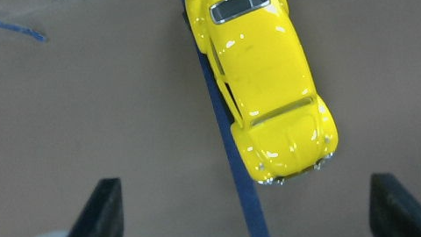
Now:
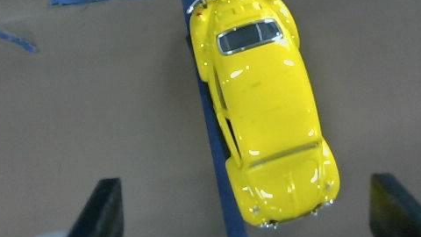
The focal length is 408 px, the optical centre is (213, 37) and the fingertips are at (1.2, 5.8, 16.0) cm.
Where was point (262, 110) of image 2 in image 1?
[257, 71]
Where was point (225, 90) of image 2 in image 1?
[222, 57]
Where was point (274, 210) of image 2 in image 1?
[280, 166]
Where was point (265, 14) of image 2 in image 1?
out of view
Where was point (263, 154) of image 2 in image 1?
[262, 113]
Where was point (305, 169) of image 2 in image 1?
[303, 125]
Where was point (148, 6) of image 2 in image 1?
out of view
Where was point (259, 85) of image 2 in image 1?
[252, 48]
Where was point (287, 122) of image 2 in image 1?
[281, 80]
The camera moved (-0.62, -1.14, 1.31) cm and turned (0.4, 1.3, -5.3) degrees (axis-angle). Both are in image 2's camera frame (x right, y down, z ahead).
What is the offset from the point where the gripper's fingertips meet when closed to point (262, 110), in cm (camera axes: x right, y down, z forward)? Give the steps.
Same point in image 1: (257, 71)
Lens distortion: small
With the camera's turn undone = (257, 71) rotated by (-0.4, -1.3, 5.3) degrees = (244, 77)
Parallax in y = 77 - 110 = -33 px
Pixels from centre = 77 - 37 = 40 px
Depth = (focal length * move down - pixels from centre * move ahead) / parallax = (408 * (-1.14) - 40 * 1.31) / (-33) = (-465.12 - 52.4) / (-33) = -517.52 / (-33) = 15.7 cm
Right of the camera = (x - centre x) * depth / focal length = (262 - 213) * 15.7 / 408 = 1.9 cm
Down from the camera = (y - centre y) * depth / focal length = (110 - 37) * 15.7 / 408 = 2.8 cm
Offset = (right, down, depth) - fingertips = (1.9, 2.8, 15.7) - (1.2, 5.8, 16.0) = (0.7, -3.0, -0.3) cm
Would closing now pinch that exact spot? no
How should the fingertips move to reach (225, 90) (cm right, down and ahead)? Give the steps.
Same point in image 1: (222, 57)
Lens distortion: small
With the camera's turn undone = (222, 57) rotated by (-0.4, -1.3, 5.3) degrees = (211, 60)
Parallax in y = 60 - 90 = -30 px
Pixels from centre = 60 - 37 = 23 px
Depth = (focal length * move down - pixels from centre * move ahead) / parallax = (408 * (-1.14) - 23 * 1.31) / (-30) = (-465.12 - 30.13) / (-30) = -495.25 / (-30) = 16.5 cm
Right of the camera = (x - centre x) * depth / focal length = (225 - 213) * 16.5 / 408 = 0.5 cm
Down from the camera = (y - centre y) * depth / focal length = (90 - 37) * 16.5 / 408 = 2.1 cm
Offset = (right, down, depth) - fingertips = (0.5, 2.1, 16.5) - (1.2, 5.8, 16.0) = (-0.7, -3.7, 0.5) cm
Would closing now pinch that exact spot? no
